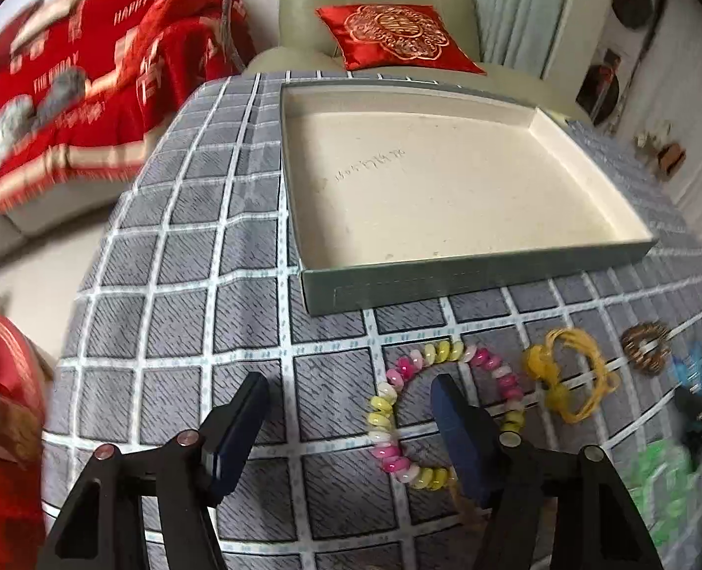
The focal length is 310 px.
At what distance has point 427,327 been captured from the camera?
140 millimetres

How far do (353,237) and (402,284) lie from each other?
0.049 meters

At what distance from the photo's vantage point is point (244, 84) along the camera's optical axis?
0.300 meters

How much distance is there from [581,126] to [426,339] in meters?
0.543

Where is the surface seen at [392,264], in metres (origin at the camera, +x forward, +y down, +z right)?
(0.114, -0.008, 0.016)

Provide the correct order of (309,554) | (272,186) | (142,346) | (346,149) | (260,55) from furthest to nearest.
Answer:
1. (260,55)
2. (346,149)
3. (272,186)
4. (142,346)
5. (309,554)

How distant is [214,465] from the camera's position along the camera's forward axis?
0.209 feet

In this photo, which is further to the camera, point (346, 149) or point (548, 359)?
point (346, 149)

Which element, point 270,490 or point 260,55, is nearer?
point 270,490

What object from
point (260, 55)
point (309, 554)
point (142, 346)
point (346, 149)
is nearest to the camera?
point (309, 554)

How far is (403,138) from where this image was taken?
0.229 m

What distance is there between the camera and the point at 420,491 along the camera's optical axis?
3.89 inches

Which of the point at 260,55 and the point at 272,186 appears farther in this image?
the point at 260,55

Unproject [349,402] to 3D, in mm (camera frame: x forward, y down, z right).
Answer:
(119, 48, -1)

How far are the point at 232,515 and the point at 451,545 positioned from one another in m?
0.090

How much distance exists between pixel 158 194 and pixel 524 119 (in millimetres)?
378

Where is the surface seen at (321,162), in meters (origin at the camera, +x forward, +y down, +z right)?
(0.201, -0.086, -0.021)

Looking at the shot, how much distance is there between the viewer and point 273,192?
187mm

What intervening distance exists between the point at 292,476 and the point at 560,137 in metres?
0.379

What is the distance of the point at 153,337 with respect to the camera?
12.9 centimetres

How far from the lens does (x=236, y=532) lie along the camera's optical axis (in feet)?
0.278

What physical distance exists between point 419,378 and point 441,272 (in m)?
0.047

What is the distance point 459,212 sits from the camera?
0.598ft
